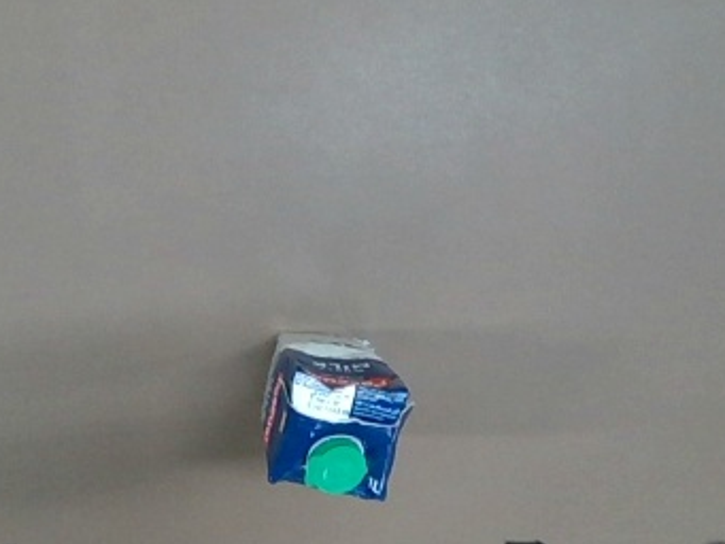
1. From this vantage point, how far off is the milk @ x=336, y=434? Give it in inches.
17.6in
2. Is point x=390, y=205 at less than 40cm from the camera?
No
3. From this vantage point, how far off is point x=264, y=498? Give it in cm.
66.0cm
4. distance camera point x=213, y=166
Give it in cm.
62.9cm
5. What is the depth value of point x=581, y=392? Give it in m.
0.669m
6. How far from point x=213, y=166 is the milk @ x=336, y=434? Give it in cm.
26.7cm
